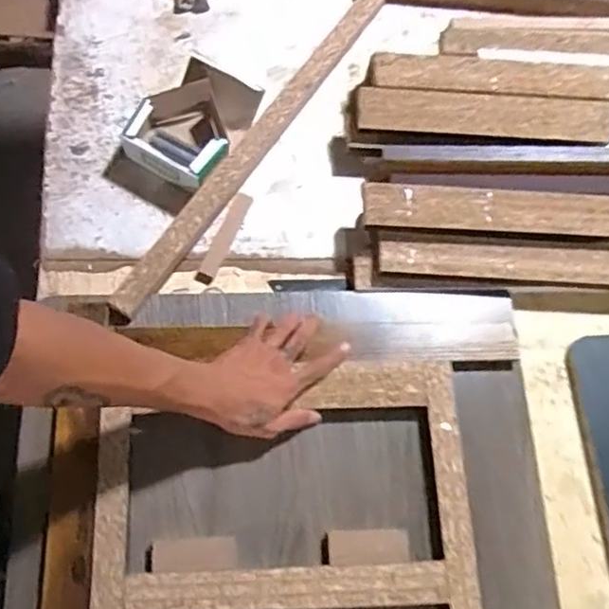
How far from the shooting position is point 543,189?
0.747m

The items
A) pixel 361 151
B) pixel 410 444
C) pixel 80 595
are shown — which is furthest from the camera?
pixel 361 151

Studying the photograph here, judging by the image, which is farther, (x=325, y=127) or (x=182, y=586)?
(x=325, y=127)

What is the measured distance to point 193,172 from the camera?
2.384 feet

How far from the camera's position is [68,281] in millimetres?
724

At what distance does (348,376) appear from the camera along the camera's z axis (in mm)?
684

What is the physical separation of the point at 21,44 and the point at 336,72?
109.0cm

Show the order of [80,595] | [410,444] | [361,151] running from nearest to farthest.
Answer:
[80,595], [410,444], [361,151]

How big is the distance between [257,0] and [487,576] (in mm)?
743

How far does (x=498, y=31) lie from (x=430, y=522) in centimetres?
60.9

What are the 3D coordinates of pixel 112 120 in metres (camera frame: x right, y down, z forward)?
(-0.235, -0.224, 0.786)

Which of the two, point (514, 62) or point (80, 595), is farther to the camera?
point (514, 62)

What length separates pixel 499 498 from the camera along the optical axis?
68.3cm

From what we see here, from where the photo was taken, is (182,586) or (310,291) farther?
(310,291)

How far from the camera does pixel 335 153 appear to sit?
801mm

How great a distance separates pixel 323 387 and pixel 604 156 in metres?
0.424

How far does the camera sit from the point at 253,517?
2.127ft

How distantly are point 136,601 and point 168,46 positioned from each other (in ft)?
2.110

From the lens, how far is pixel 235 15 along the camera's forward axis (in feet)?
2.745

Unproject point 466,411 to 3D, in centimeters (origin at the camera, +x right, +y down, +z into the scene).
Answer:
(17.2, 11.4, 69.4)

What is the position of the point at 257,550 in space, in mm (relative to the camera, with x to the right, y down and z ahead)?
(-47, 245, 638)

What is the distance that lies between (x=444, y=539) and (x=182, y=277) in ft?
1.299

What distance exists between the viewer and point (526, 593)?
2.185 ft
